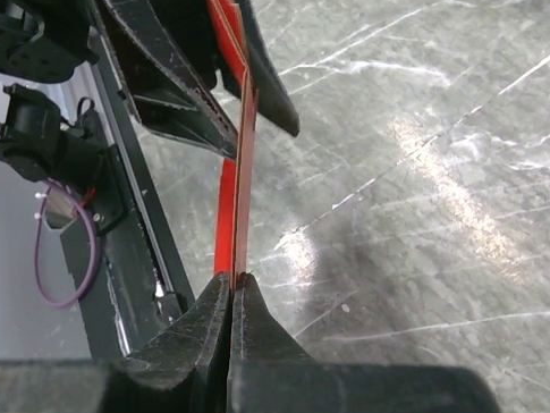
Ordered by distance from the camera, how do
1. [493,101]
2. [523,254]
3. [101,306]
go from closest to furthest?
[523,254]
[493,101]
[101,306]

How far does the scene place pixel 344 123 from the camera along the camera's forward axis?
43.4 centimetres

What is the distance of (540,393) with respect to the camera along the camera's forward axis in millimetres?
296

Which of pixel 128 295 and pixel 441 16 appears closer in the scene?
pixel 441 16

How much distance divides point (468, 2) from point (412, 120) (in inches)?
4.71

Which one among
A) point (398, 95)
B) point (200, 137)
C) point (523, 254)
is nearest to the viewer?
point (200, 137)

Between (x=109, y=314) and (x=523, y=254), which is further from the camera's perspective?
(x=109, y=314)

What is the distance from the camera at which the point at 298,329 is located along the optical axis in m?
0.39

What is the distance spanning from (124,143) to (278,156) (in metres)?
0.24

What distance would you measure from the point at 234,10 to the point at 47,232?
49.4 centimetres

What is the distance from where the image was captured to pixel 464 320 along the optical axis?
1.087 ft

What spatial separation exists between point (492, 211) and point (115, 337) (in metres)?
0.39

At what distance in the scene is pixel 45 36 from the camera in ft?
1.00

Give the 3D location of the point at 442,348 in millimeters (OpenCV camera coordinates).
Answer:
(124, 106, 331)

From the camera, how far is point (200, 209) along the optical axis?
48.5cm

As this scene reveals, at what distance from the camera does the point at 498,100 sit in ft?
1.23

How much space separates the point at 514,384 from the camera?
0.30 metres

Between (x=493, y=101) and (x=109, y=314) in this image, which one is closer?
(x=493, y=101)

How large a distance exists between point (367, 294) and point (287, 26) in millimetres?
314

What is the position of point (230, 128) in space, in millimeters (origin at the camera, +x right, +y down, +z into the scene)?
(-23, -40, 229)

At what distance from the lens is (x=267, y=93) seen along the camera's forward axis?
248mm

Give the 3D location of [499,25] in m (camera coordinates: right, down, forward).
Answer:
(0.190, -0.153, 0.394)

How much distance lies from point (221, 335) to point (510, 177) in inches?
12.70
